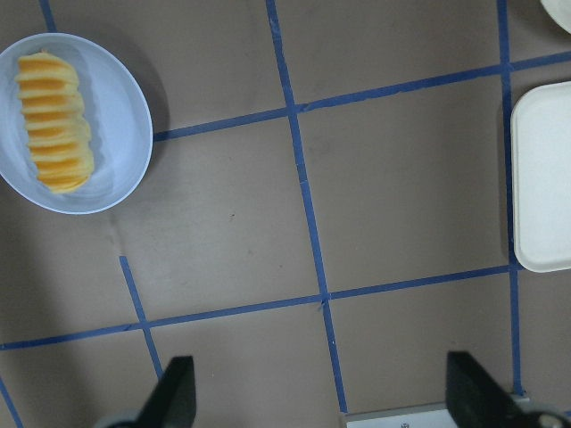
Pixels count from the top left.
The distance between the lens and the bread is 17 in.
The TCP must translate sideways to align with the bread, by 10 in left.
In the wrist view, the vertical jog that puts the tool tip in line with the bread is 5 in up.
